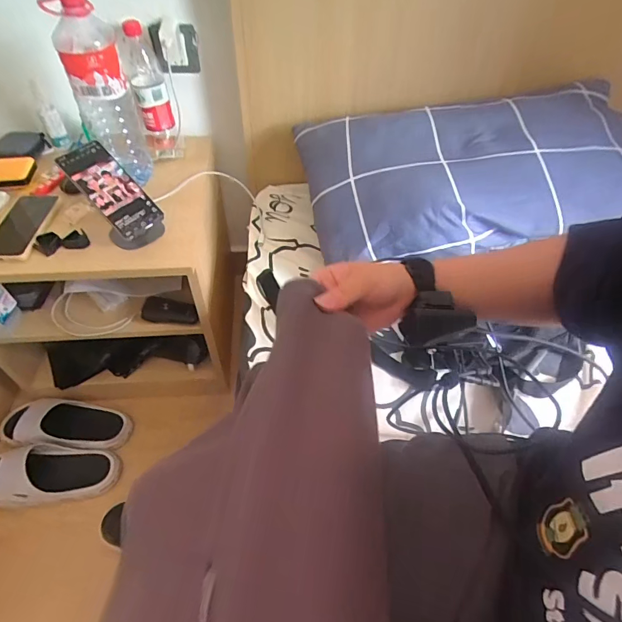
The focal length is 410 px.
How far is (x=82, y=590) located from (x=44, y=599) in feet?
0.236

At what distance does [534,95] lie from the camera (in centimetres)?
77.3

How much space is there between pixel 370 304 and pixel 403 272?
52mm

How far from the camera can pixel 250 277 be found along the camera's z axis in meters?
0.778

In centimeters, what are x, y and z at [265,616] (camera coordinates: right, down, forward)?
(-3.5, 23.1, 31.8)

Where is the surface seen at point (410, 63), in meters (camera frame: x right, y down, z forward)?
(0.226, -0.562, 0.912)

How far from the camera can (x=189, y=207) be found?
29.32 inches

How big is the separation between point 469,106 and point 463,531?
74.9cm

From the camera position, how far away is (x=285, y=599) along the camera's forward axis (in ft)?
1.070

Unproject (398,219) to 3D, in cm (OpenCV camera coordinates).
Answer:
(13.9, -14.7, 64.7)

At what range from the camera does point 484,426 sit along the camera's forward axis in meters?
0.620

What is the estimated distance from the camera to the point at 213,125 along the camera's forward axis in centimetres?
104.7

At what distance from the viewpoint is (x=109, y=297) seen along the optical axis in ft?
2.809

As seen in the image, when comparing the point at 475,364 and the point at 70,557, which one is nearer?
the point at 475,364

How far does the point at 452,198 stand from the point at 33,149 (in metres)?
0.893

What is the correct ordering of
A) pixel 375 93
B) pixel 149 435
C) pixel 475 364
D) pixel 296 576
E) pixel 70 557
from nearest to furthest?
pixel 296 576 < pixel 475 364 < pixel 70 557 < pixel 149 435 < pixel 375 93

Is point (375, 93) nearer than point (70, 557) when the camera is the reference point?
No

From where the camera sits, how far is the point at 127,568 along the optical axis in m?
0.326

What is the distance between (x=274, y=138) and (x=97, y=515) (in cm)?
89.4

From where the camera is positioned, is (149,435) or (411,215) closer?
(411,215)

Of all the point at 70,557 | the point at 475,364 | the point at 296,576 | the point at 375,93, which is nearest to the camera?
the point at 296,576

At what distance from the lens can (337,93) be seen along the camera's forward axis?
3.602 feet

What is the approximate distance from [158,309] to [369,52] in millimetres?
703
